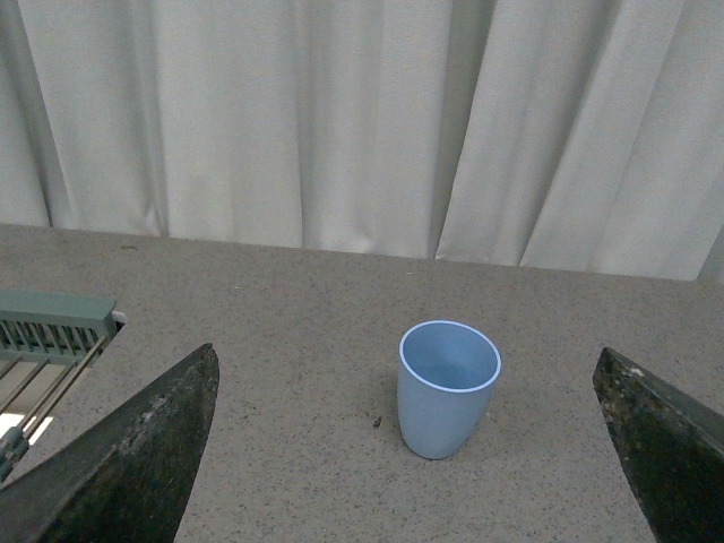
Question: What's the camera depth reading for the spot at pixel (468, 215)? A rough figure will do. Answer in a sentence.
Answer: The depth is 0.64 meters.

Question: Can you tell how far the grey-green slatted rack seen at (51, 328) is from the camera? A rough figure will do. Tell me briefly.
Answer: Approximately 0.51 meters.

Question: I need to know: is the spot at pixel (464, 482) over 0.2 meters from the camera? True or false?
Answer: True.

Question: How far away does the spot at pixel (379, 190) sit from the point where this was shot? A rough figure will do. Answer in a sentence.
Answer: The camera is 0.63 meters from the spot at pixel (379, 190).

